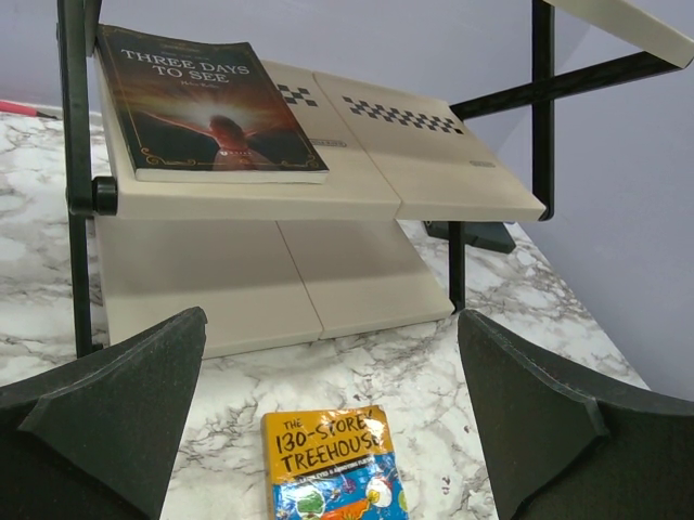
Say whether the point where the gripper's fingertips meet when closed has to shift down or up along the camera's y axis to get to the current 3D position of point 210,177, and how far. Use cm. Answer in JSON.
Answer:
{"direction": "up", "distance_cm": 8.0}

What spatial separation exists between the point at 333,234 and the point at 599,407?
0.59 metres

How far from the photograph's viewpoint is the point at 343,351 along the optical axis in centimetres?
54.4

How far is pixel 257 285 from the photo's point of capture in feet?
1.73

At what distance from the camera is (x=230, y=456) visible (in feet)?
1.33

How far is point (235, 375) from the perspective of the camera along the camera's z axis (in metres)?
0.46

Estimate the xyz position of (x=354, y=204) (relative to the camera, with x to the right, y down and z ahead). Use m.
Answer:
(0.003, -0.051, 0.359)

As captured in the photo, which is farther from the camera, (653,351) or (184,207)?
(653,351)

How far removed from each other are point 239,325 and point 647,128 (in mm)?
821

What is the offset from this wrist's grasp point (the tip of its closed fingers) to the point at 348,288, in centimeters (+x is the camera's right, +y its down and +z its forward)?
(0.4, 1.4, 43.8)

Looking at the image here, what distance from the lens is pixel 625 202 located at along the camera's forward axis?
82.5 cm

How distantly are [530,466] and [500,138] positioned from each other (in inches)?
42.23

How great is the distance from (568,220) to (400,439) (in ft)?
2.20

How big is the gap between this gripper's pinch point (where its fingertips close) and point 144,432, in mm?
67

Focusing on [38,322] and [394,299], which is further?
[394,299]

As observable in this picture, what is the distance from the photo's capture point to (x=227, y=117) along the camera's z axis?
349mm

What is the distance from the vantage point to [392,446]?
0.45 meters

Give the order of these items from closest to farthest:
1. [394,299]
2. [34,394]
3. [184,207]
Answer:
[34,394] → [184,207] → [394,299]

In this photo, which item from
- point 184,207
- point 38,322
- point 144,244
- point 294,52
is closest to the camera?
point 184,207

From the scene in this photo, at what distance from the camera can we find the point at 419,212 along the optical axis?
40.7cm

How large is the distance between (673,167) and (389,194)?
0.67 metres

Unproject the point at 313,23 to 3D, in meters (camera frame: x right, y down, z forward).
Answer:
(-0.061, -0.401, 0.697)

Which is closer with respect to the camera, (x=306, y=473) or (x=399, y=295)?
(x=306, y=473)

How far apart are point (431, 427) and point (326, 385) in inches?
5.52

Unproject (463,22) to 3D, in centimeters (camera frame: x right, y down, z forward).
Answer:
(21.0, -45.2, 78.3)

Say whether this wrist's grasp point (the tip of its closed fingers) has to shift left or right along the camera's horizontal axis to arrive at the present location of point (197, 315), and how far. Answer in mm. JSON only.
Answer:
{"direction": "left", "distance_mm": 45}

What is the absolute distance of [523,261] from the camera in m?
0.89
